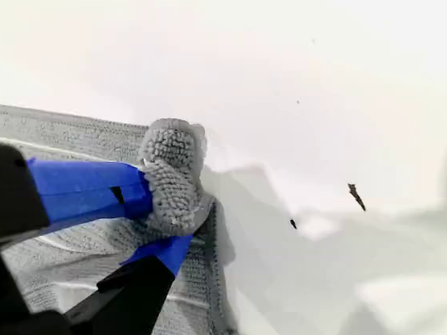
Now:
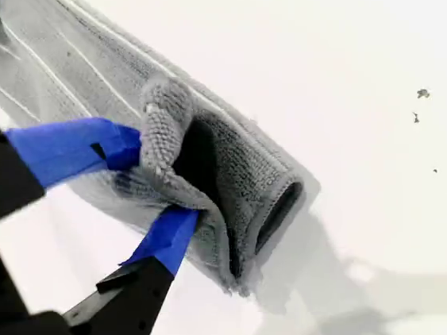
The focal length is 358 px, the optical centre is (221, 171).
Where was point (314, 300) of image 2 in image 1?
out of view
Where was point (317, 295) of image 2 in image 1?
out of view
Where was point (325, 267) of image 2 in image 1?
out of view
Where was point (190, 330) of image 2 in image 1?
out of view
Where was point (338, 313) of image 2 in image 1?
out of view
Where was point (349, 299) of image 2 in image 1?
out of view
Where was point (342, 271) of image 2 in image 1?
out of view
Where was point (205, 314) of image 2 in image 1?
out of view
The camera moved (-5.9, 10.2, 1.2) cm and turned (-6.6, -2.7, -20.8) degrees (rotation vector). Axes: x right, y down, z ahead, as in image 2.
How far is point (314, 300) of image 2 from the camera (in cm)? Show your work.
Match in image 1: out of view, so can't triangulate
Depth by eye: about 16.5 cm
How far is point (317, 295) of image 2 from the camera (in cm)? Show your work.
Match in image 1: out of view, so can't triangulate
Depth by eye: about 16.4 cm
